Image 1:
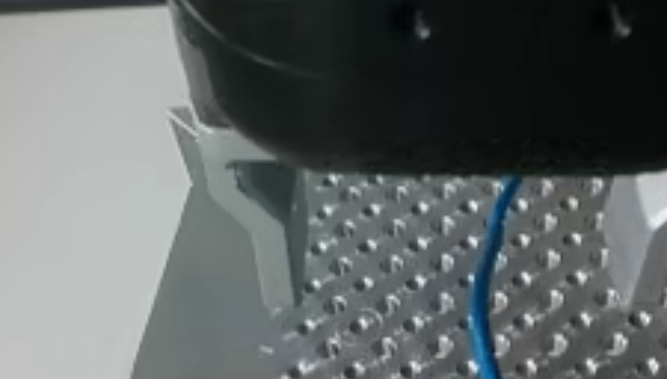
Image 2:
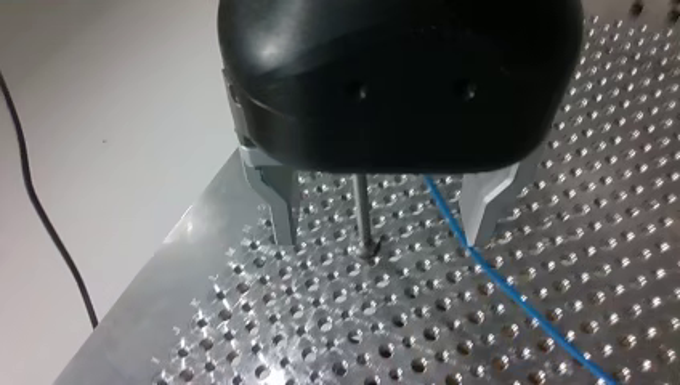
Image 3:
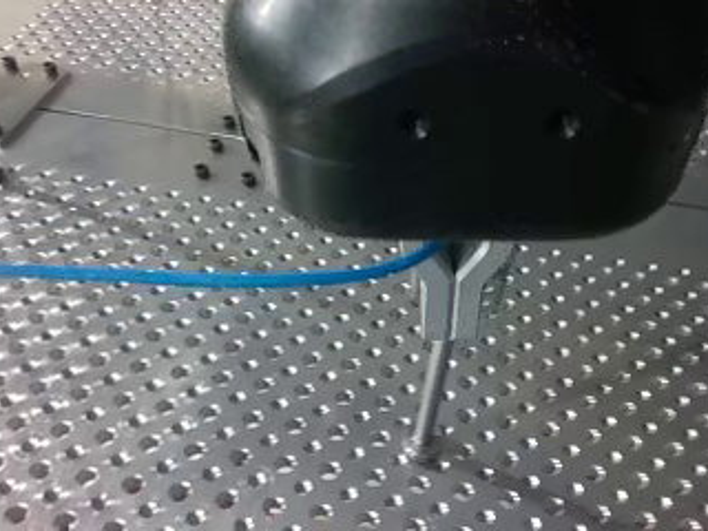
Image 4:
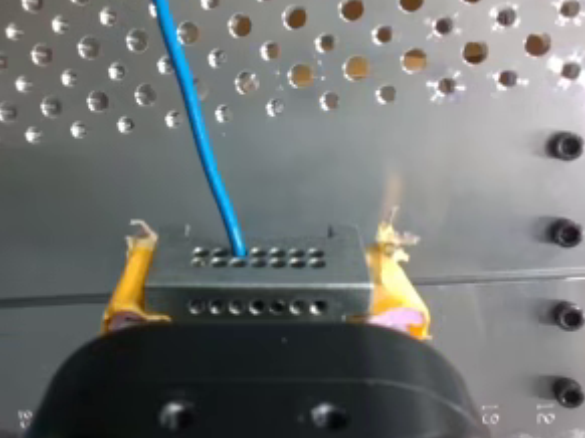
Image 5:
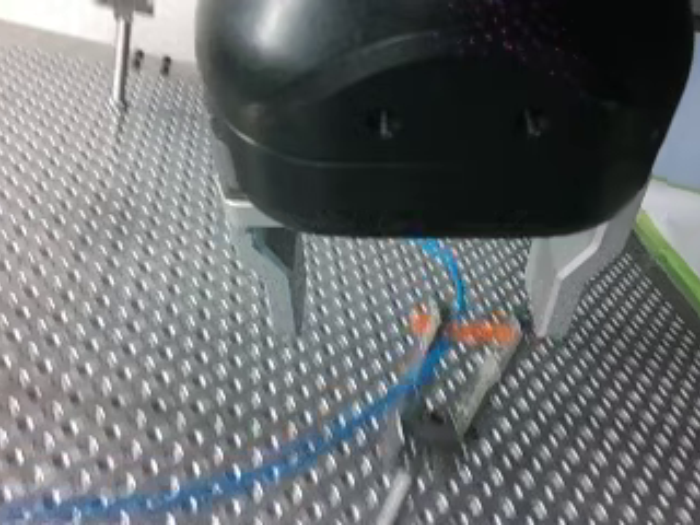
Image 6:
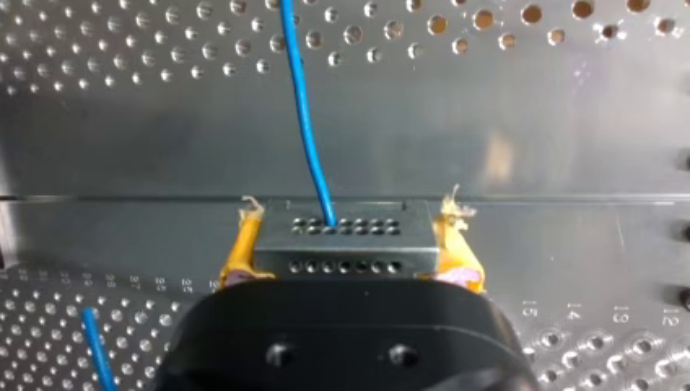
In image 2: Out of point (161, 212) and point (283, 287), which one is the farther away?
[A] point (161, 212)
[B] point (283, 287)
[A] point (161, 212)
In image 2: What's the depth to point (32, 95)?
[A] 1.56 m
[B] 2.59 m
[A] 1.56 m
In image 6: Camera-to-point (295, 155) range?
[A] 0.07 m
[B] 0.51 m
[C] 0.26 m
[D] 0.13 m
[C] 0.26 m
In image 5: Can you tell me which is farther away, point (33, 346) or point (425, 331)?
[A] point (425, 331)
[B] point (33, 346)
[A] point (425, 331)
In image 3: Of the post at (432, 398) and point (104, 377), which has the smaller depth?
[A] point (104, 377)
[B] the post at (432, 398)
[B] the post at (432, 398)
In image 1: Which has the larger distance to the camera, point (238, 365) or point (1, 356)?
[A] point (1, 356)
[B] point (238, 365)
[A] point (1, 356)
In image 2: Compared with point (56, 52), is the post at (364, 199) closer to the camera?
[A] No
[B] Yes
[B] Yes
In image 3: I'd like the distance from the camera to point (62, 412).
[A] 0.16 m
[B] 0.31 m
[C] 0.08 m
[B] 0.31 m
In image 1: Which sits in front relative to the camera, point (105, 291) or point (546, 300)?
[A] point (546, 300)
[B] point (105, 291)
[A] point (546, 300)
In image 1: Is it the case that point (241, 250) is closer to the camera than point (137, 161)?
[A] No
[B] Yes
[B] Yes
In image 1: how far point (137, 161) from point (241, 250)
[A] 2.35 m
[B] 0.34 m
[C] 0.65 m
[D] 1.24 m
[D] 1.24 m
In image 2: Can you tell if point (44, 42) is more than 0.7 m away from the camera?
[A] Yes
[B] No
[A] Yes
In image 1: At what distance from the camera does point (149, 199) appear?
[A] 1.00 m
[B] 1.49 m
[B] 1.49 m
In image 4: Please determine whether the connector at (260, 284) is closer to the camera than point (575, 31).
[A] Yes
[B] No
[A] Yes
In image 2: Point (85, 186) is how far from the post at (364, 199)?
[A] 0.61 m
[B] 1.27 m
[B] 1.27 m
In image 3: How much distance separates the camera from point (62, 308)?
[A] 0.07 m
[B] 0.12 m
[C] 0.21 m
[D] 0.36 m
[D] 0.36 m
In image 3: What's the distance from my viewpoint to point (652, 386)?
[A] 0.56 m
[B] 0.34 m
[B] 0.34 m
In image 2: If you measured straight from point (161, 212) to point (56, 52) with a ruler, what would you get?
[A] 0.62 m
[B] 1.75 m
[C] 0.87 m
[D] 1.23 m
[C] 0.87 m
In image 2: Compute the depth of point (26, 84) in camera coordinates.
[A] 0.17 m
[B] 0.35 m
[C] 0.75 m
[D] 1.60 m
[D] 1.60 m
